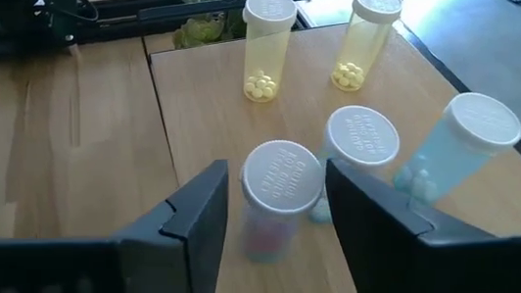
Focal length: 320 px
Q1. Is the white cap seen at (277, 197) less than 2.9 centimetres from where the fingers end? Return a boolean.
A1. true

